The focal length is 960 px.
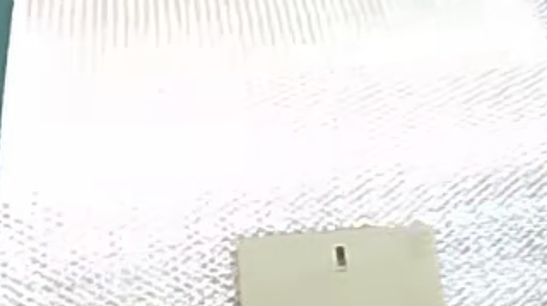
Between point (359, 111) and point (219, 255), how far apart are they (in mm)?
110

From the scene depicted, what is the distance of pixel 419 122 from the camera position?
1.508 feet

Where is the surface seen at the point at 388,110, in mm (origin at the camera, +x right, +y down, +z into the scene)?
(57, -21, 471)

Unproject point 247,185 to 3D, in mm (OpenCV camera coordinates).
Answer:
(-11, 14, 424)

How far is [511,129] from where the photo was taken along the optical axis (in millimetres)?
450

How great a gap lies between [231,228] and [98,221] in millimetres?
55

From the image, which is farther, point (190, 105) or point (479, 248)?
point (190, 105)

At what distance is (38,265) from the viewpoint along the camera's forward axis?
0.400m

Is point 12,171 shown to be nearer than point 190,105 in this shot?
Yes

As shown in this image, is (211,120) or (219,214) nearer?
(219,214)

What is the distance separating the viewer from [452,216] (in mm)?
426

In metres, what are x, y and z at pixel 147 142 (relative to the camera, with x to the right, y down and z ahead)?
(-0.056, -0.005, 0.438)

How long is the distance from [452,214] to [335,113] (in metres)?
0.081

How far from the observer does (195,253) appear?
1.344 feet

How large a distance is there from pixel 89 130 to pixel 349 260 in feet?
0.421

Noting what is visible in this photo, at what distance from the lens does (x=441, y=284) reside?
0.416 meters

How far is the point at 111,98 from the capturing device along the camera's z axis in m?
0.458

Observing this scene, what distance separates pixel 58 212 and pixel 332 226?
0.373 ft

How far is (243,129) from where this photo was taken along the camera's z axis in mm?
458

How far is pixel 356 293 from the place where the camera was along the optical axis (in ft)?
1.330

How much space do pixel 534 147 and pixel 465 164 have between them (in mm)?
36
